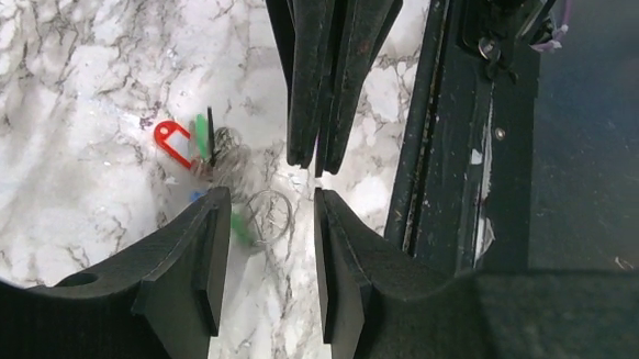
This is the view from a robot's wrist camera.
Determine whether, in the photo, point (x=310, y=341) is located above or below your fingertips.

below

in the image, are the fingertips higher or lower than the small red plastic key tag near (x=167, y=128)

lower

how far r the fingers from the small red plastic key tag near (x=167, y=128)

roughly 18.8 centimeters

